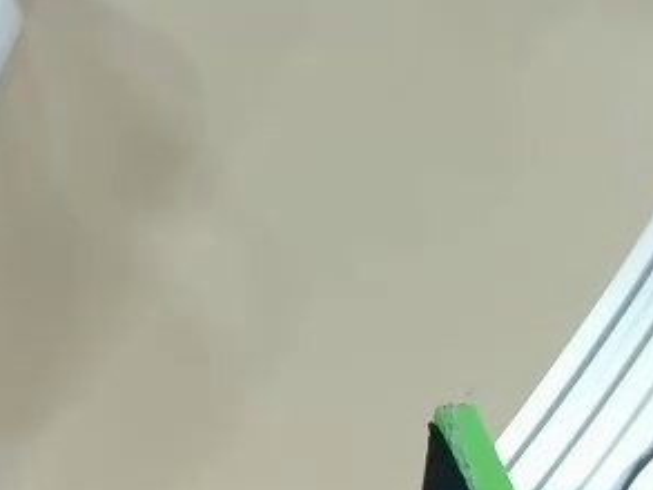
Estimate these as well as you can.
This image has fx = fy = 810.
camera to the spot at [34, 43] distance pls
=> Approximately 39.7 cm.
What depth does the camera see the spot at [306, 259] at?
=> 40.9 cm or so.
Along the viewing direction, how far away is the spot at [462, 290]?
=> About 41.5 cm from the camera.
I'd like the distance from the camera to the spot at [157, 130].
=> Its depth is about 40.2 cm.
